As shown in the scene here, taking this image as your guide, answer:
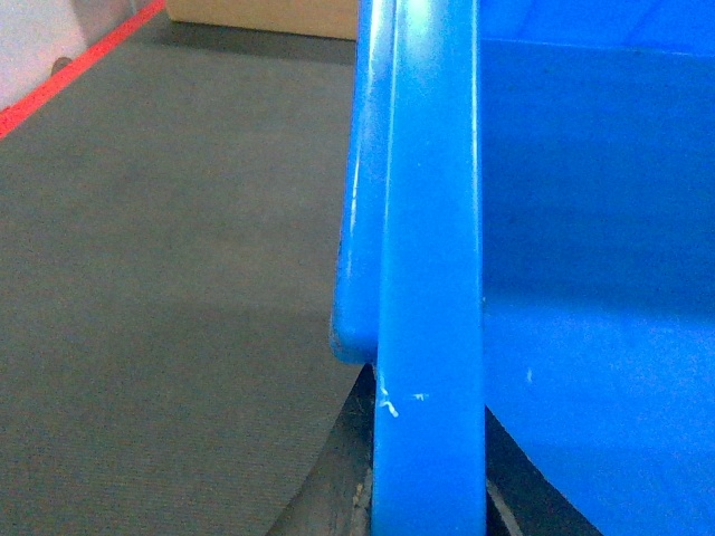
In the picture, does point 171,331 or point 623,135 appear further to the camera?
point 171,331

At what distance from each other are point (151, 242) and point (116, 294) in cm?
7.6

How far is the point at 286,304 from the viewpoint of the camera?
16.83 inches

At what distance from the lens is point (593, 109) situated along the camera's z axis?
269mm

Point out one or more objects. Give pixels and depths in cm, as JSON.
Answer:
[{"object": "box", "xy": [430, 279], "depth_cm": 6.8}]

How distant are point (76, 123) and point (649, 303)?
0.74 m

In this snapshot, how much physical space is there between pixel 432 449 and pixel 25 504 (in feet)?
1.15

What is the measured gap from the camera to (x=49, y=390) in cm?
35.1

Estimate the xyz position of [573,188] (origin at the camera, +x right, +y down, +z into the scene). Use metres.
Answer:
(0.116, -0.051, 0.253)

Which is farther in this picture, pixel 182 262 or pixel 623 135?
pixel 182 262

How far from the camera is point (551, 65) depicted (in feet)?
0.89

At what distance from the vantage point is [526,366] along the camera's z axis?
0.23 metres

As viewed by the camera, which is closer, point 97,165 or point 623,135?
point 623,135

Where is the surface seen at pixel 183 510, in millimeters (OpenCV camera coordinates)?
(-122, 155, 298)

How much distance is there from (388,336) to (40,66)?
3.096 feet

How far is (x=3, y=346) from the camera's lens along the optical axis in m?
0.38

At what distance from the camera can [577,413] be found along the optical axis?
22.2 cm

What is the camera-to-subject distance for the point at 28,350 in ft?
1.23
